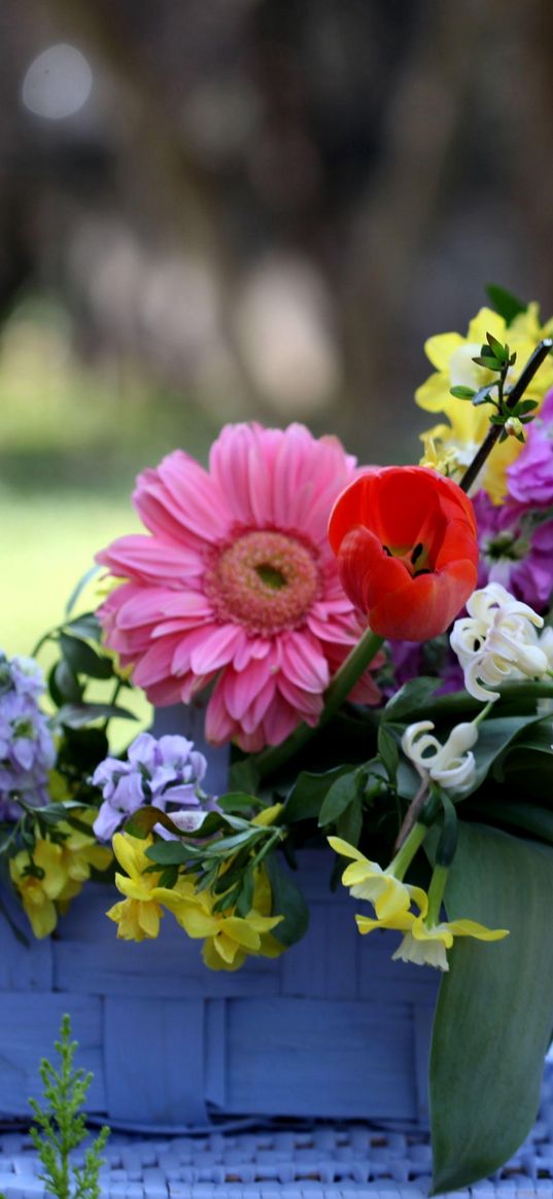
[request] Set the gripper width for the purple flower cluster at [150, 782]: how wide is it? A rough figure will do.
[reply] Around 4 centimetres.
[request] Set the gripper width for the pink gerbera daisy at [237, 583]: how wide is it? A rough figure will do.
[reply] Around 11 centimetres.
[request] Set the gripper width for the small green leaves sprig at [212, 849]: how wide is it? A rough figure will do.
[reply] Around 3 centimetres.
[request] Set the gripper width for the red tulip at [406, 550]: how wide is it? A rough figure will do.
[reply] Around 5 centimetres.
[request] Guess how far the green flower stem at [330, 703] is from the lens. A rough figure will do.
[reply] Around 69 centimetres.
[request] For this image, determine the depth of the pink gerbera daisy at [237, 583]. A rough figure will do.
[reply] Around 72 centimetres.
